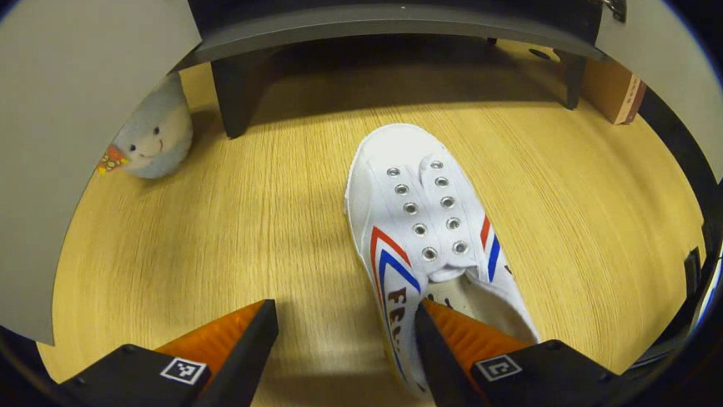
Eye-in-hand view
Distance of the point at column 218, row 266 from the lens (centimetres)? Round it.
17
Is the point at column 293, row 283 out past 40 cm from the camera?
No.
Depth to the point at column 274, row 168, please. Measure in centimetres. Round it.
22
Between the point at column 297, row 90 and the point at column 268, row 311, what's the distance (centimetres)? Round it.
28
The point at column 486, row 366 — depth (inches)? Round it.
3
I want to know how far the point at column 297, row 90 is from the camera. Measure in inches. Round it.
11
